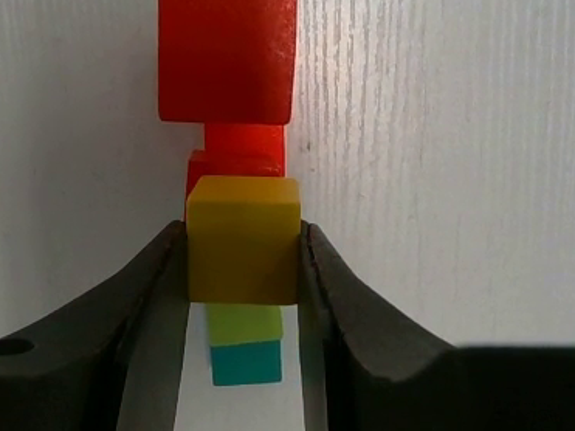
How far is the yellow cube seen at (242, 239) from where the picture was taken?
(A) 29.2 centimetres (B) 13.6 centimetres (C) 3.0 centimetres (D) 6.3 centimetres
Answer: (B) 13.6 centimetres
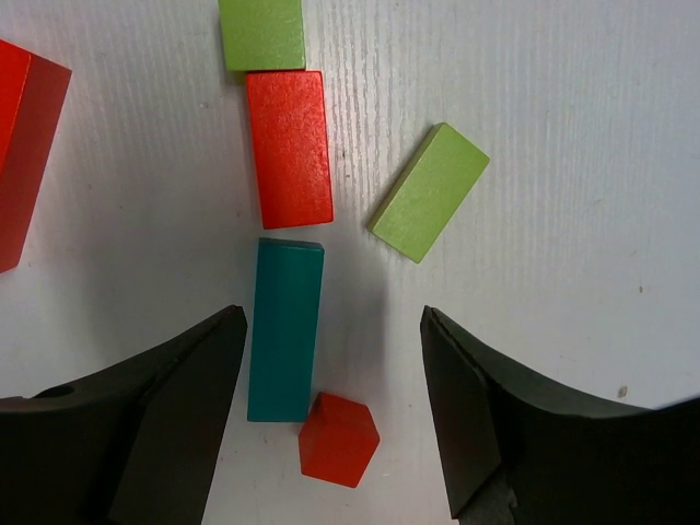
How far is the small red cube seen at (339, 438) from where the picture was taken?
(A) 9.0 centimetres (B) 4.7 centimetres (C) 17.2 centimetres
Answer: (C) 17.2 centimetres
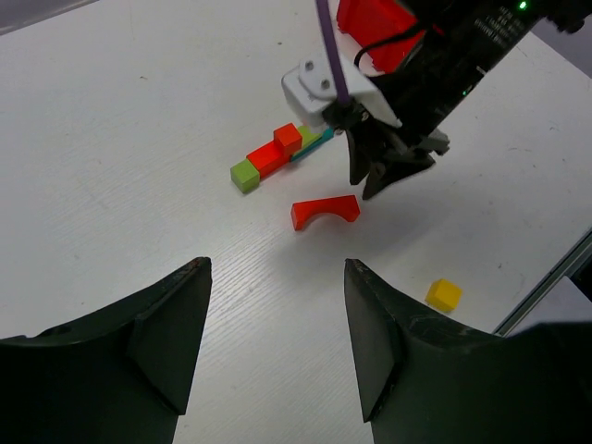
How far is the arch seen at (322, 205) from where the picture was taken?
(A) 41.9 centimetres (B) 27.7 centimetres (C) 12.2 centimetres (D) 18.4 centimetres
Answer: (A) 41.9 centimetres
